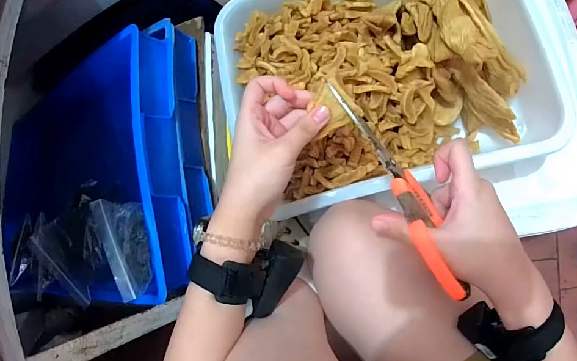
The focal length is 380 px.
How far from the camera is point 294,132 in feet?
1.007

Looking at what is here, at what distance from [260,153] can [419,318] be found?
0.203 metres

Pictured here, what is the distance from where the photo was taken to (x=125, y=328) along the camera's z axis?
40.0 centimetres

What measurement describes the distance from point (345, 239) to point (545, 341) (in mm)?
207

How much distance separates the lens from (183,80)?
674 millimetres

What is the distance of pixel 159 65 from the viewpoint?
1.880 ft

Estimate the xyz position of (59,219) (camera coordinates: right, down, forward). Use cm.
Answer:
(-39.5, 4.5, 55.2)

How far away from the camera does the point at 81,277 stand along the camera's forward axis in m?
0.528

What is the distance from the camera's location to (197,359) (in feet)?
0.872

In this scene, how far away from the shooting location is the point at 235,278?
29.4 centimetres

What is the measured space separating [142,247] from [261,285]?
0.228m

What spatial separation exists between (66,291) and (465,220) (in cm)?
60.2

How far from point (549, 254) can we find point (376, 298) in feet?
1.898

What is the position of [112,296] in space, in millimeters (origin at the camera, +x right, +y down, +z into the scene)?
(-295, 171, 544)

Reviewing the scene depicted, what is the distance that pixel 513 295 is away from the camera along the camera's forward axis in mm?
235

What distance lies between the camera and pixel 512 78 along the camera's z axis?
0.384m

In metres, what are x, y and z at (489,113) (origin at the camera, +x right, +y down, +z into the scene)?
(0.234, -0.089, 0.397)
